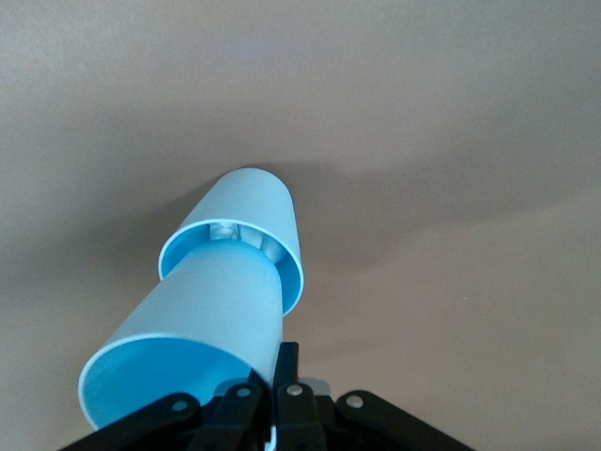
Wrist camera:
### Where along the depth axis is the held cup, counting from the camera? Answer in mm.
127

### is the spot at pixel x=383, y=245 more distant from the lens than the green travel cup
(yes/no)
no green travel cup visible

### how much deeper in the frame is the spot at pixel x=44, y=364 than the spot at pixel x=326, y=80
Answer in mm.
113

